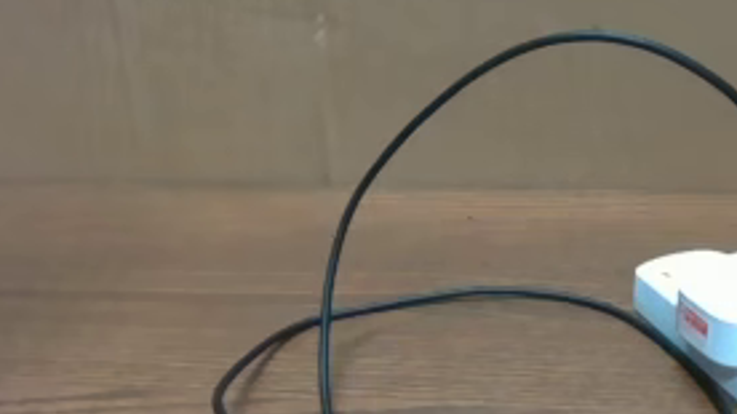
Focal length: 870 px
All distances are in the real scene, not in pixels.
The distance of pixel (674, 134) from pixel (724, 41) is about 2.8 inches.
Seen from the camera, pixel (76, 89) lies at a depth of 26.6 inches.
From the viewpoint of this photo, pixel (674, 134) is 23.0 inches away.
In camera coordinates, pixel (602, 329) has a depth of 17.6 inches.
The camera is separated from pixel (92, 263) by 22.6 inches.
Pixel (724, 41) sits 21.7 inches from the camera.
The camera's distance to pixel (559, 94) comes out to 23.3 inches.
